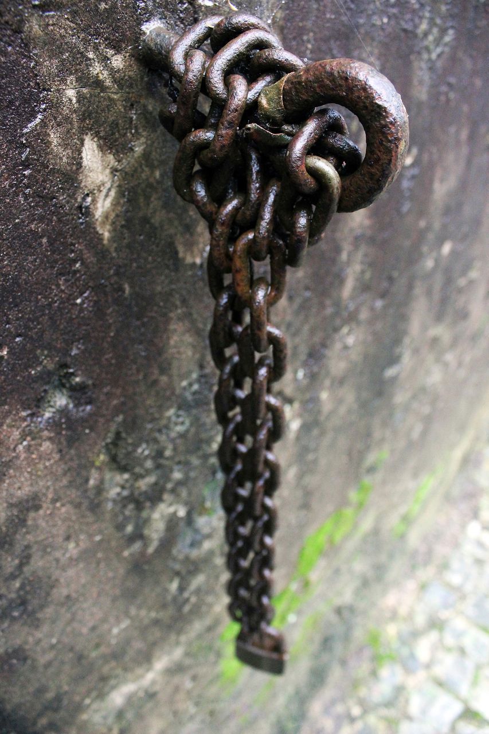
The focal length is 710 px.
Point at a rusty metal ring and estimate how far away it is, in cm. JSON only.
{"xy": [360, 102], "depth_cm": 50.4}
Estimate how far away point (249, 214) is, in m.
0.565
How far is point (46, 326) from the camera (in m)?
0.686
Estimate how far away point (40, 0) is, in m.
0.574
